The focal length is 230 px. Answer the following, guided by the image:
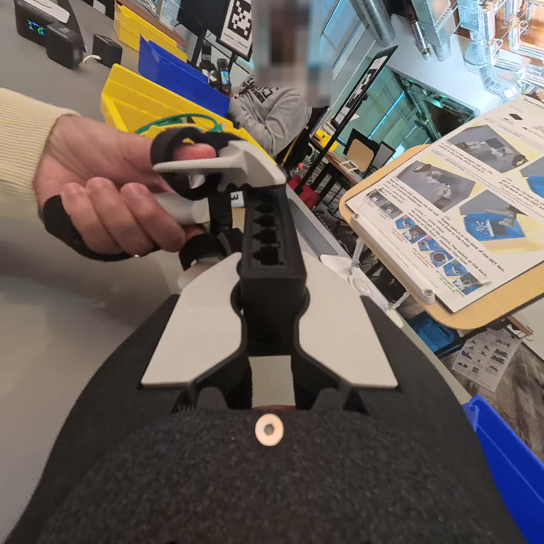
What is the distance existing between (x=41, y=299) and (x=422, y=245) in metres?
0.516

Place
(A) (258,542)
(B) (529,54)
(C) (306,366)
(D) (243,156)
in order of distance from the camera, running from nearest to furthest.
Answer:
1. (A) (258,542)
2. (C) (306,366)
3. (D) (243,156)
4. (B) (529,54)

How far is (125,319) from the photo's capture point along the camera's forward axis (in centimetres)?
21.8

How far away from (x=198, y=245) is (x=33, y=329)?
0.466ft

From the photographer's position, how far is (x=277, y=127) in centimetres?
115.5

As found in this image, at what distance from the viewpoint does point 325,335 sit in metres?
0.076

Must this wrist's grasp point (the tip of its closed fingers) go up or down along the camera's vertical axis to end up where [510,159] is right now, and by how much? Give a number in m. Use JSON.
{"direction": "up", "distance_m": 0.194}

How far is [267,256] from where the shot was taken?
0.305 feet

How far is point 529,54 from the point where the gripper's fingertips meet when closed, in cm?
575.1

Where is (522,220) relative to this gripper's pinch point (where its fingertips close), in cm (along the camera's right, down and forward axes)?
(40.7, -7.5, 22.7)

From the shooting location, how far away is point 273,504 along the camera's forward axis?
0.040m

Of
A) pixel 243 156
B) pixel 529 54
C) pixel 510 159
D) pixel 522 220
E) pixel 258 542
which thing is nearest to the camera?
pixel 258 542

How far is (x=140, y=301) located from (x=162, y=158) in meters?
0.161

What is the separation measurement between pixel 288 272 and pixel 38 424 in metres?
0.193

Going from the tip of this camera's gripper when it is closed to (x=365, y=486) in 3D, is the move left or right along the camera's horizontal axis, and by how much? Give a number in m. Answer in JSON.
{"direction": "right", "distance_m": 0.018}

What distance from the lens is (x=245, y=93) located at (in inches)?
48.47

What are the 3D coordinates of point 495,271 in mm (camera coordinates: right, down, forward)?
(352, -2, 361)

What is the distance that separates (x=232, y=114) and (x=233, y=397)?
1.299 metres

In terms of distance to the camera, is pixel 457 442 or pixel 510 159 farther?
pixel 510 159

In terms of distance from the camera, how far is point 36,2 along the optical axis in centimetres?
72.3

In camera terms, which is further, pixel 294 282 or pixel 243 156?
pixel 243 156

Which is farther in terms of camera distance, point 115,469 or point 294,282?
point 294,282

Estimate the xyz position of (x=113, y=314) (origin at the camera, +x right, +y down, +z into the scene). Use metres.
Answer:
(-0.149, 0.040, 0.215)

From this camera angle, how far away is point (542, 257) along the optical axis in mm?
345

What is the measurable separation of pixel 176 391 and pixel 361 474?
0.046 metres

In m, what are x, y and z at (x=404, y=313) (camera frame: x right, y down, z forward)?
(1.433, 0.453, 2.475)

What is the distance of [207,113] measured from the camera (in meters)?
0.507
